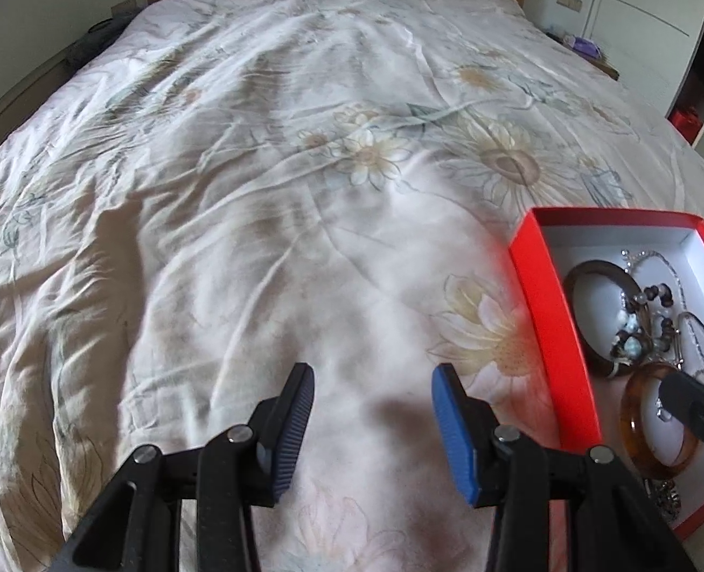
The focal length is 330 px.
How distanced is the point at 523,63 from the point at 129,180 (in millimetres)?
587

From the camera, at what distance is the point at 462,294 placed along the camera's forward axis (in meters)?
0.167

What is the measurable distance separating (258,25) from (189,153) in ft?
1.834

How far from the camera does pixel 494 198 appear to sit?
8.13 inches

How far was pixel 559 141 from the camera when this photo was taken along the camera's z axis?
0.851ft

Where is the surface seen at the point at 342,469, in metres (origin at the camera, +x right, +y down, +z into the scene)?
(-0.005, 0.080, 0.129)

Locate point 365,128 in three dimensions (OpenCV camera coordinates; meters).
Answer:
(0.010, -0.128, 0.248)

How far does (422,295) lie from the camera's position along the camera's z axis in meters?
0.170

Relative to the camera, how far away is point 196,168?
0.211 metres

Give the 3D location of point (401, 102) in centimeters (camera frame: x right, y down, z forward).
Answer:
(4.6, -18.0, 28.7)

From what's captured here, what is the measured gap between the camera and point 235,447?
0.071m

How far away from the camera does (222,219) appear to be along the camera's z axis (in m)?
0.199

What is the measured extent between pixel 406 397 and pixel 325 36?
0.545 meters

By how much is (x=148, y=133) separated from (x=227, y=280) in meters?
0.234

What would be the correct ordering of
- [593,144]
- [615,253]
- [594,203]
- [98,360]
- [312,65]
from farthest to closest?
[312,65] → [593,144] → [594,203] → [615,253] → [98,360]

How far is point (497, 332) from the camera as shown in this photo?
156 millimetres

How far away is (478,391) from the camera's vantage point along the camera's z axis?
143mm

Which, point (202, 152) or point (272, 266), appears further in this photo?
point (202, 152)

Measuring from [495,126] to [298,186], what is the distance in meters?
0.195

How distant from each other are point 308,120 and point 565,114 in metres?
0.310

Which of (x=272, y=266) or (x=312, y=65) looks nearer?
(x=272, y=266)

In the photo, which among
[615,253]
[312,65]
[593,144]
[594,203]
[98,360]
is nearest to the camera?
[98,360]

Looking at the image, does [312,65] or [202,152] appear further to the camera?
[312,65]
